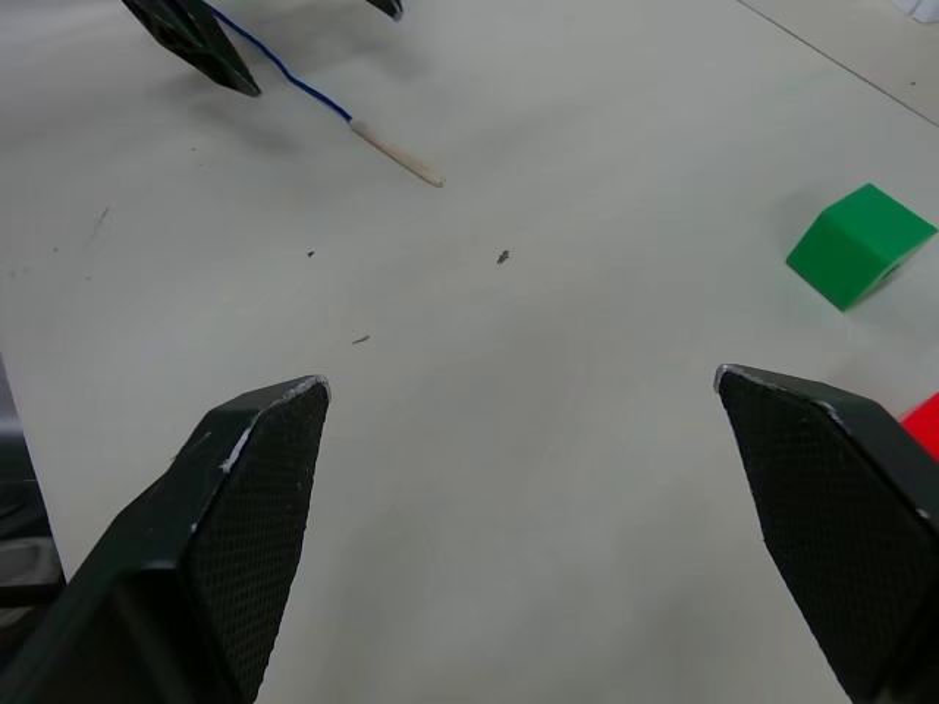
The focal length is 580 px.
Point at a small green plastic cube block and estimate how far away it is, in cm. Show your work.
Position in the image: (866, 235)
Edge pixels: (826, 209), (888, 273)
Span in pixels = √((888 - 826)² + (273 - 209)²) = 89 px
Physical span ≈ 3.0 cm
Depth = focal length × physical span / span in pixels = 580 × 3.0 / 89 = 19.6 cm
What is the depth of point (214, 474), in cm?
6.3
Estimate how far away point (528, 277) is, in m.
0.210
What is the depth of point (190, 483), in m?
0.062
